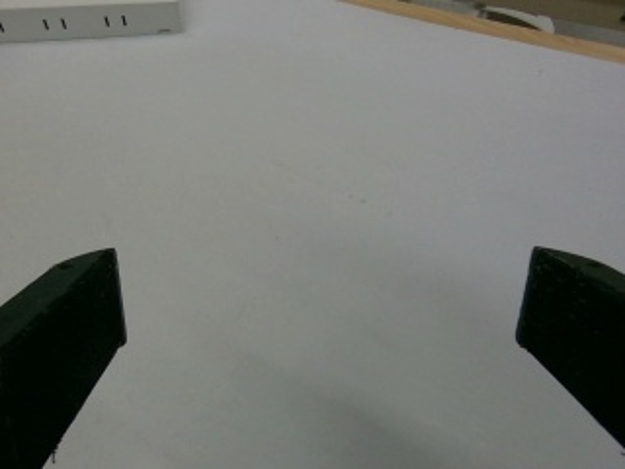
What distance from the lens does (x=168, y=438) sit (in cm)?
12.6

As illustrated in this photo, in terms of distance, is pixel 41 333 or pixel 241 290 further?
pixel 241 290

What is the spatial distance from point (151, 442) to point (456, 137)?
21.2cm

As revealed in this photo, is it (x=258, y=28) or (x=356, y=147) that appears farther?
(x=258, y=28)

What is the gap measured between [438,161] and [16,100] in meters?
0.254

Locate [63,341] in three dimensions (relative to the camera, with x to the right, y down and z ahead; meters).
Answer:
(-0.043, 0.018, 0.070)

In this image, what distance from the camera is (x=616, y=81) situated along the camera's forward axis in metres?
0.302

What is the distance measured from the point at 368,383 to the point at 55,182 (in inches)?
6.81

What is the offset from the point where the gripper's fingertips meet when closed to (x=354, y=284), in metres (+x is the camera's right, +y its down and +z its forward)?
(0.016, 0.013, 0.058)

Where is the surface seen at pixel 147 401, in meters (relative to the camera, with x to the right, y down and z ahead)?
(-0.053, 0.054, 0.133)

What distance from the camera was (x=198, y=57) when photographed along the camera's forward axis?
29.9 centimetres

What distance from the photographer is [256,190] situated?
0.206 m

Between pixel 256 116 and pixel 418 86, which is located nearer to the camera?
pixel 256 116

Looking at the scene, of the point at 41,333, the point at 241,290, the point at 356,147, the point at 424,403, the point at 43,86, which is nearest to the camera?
the point at 41,333

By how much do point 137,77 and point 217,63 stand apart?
55 mm

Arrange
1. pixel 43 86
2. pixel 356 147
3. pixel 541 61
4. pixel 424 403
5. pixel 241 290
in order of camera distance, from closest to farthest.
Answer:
pixel 424 403 → pixel 241 290 → pixel 356 147 → pixel 43 86 → pixel 541 61

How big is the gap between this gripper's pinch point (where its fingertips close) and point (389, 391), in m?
0.059

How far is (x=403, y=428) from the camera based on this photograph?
0.134m

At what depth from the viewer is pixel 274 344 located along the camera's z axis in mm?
150

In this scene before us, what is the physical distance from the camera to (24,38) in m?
0.300

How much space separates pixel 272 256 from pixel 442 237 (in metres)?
0.076

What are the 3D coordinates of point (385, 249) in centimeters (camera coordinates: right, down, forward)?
(3.1, 0.6, 18.5)

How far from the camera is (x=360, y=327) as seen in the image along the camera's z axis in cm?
15.8

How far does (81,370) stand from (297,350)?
0.276 feet

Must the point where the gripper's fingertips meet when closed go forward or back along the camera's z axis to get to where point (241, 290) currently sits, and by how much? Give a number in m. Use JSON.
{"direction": "forward", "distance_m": 0.053}

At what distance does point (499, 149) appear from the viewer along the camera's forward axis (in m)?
0.240

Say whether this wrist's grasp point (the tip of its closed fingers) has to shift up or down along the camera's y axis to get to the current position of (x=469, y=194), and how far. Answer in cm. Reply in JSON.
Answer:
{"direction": "up", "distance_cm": 2.6}
